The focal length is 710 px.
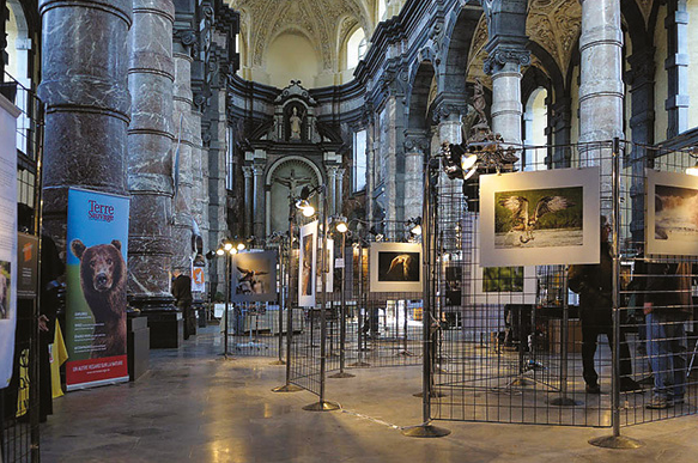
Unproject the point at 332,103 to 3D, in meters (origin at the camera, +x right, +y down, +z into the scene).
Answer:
(-1.00, -7.72, 42.82)

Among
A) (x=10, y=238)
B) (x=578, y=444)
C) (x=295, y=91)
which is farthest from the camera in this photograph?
(x=295, y=91)

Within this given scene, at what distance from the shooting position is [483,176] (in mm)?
6036

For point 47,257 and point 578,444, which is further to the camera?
point 47,257

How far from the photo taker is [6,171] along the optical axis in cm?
381

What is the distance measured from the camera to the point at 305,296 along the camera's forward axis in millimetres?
8702

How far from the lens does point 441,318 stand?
8.68 metres

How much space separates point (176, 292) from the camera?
16.1 m

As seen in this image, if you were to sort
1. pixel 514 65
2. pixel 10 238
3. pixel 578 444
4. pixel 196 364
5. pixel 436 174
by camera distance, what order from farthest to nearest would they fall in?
pixel 514 65 → pixel 196 364 → pixel 436 174 → pixel 578 444 → pixel 10 238

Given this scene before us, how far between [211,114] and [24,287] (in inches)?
927

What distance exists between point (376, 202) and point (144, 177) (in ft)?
76.0

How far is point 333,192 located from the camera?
138 feet

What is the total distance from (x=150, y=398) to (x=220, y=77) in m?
23.1

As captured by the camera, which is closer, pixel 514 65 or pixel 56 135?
pixel 56 135

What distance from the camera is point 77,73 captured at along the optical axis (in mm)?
7728

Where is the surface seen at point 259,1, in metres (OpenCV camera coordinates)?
(-5.20, -13.33, 41.28)

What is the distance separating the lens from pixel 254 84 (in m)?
41.6

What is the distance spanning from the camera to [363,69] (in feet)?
122

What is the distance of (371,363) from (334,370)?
3.91 ft

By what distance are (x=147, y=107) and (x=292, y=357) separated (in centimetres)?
494

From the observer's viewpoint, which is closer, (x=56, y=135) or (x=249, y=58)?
(x=56, y=135)

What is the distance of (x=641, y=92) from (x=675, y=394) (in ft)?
55.6

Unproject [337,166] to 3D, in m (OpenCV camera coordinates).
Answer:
(-0.70, -3.80, 41.78)
